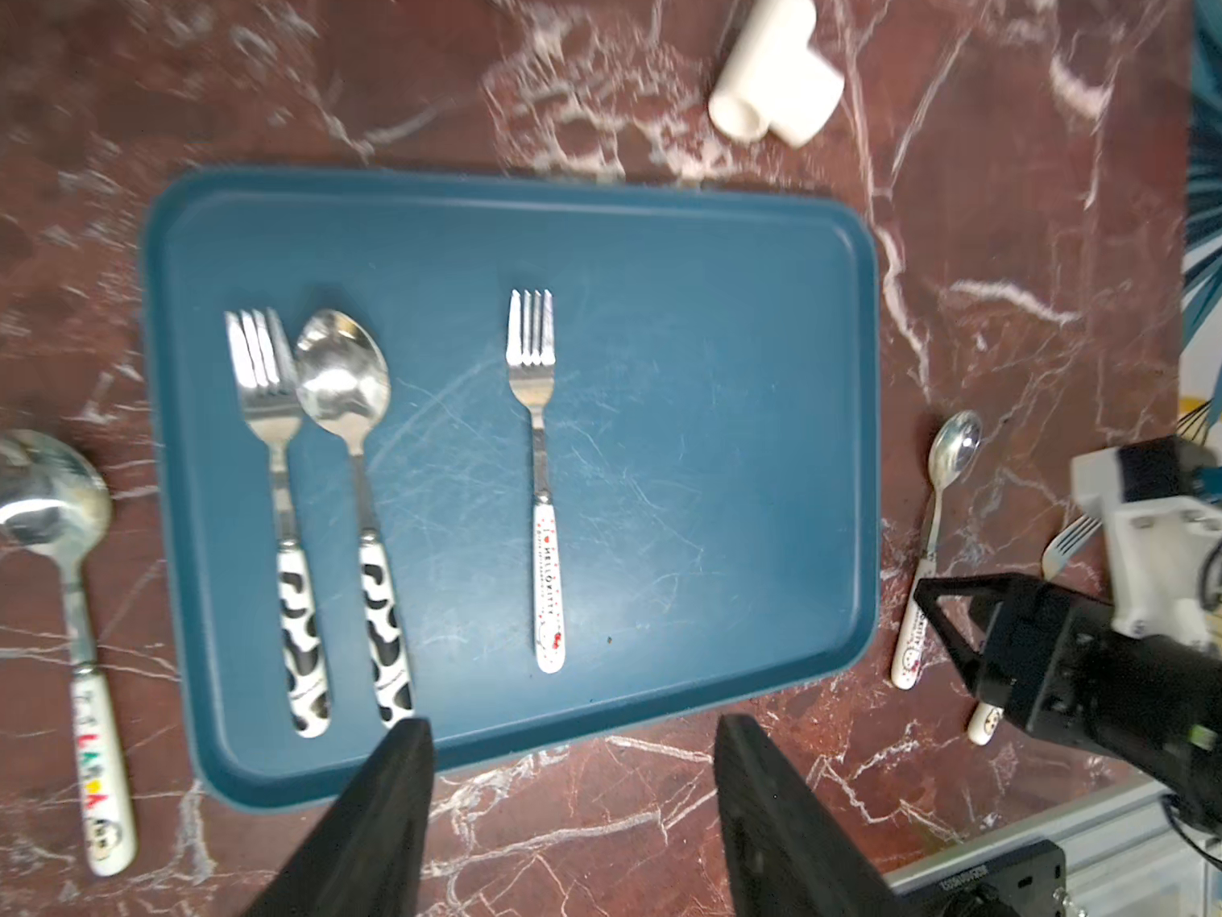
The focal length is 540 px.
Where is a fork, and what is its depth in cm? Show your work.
Location: (259, 347)
Edge pixels: (254, 310), (324, 731)
Span in the image = √((324 − 254)² + (731 − 310)²) = 427 px
True span ≈ 18.0 cm
Depth = focal length × true span ÷ span in the image = 540 × 18.0 ÷ 427 = 22.8 cm
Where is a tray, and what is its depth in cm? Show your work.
Location: (715, 404)
Edge pixels: (161, 492), (878, 470)
Span in the image = √((878 − 161)² + (492 − 470)²) = 717 px
True span ≈ 38.6 cm
Depth = focal length × true span ÷ span in the image = 540 × 38.6 ÷ 717 = 29.1 cm
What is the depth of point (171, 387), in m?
0.232
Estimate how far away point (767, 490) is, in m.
0.324
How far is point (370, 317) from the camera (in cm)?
25.5
